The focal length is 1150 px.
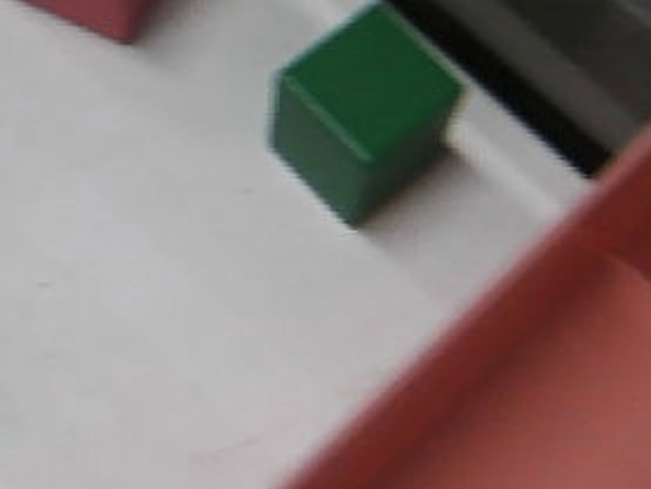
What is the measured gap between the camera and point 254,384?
39.5 cm

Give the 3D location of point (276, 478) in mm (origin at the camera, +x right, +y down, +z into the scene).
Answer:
(-17, 78, 381)

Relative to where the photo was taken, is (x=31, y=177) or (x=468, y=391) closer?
(x=468, y=391)

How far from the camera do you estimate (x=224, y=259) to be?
0.413 meters

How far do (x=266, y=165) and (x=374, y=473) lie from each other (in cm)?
13.0

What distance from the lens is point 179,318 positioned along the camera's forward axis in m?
0.402

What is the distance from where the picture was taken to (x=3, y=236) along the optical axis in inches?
16.12

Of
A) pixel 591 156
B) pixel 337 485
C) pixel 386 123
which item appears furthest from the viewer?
pixel 591 156

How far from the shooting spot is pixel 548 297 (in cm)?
38.0

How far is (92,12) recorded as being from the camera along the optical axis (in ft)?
1.418

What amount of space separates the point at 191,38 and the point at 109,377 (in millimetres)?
139

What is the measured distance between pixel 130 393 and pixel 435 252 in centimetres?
12.1

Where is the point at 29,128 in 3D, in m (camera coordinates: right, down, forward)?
(-0.108, -0.042, 0.427)

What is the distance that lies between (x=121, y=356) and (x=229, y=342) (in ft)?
0.122

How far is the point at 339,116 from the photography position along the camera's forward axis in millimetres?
378

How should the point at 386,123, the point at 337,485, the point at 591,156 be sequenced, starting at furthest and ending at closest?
the point at 591,156, the point at 386,123, the point at 337,485

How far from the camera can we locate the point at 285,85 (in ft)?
1.260

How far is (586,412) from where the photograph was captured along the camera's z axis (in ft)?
1.285

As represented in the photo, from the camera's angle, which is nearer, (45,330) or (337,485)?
(337,485)

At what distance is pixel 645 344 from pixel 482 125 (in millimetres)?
104

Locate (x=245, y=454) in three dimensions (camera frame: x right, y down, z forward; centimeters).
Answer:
(-2.7, 7.1, 38.3)

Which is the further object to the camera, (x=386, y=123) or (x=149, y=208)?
(x=149, y=208)

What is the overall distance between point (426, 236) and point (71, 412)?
14.2 cm
